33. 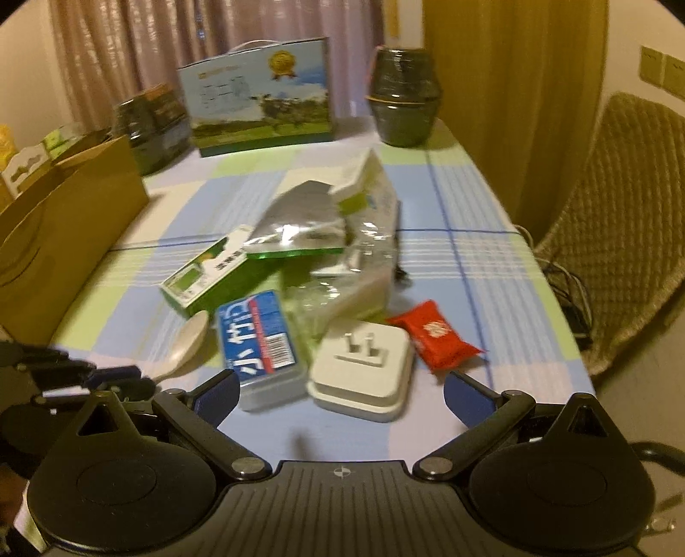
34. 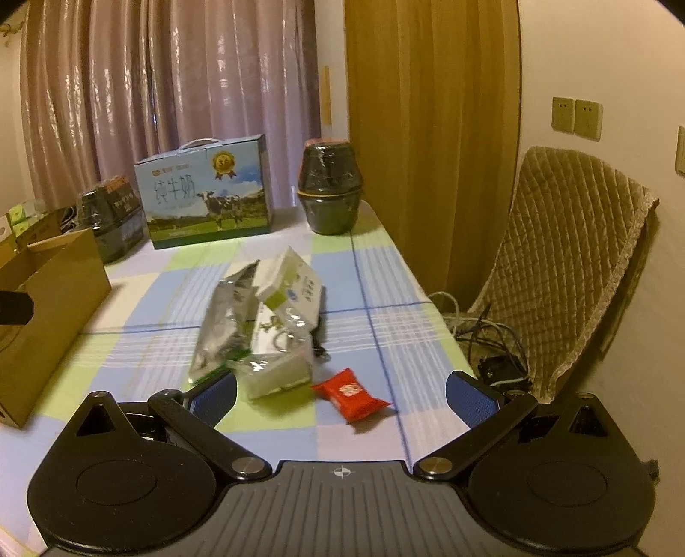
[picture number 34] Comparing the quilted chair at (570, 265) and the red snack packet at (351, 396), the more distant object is the quilted chair.
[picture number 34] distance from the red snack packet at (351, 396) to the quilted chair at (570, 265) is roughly five hundred ninety-seven millimetres
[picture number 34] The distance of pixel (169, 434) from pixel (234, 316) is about two hundred sixty-five millimetres.
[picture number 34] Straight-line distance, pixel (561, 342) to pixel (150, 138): one thousand eight hundred fourteen millimetres.
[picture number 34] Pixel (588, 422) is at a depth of sixty-five millimetres.
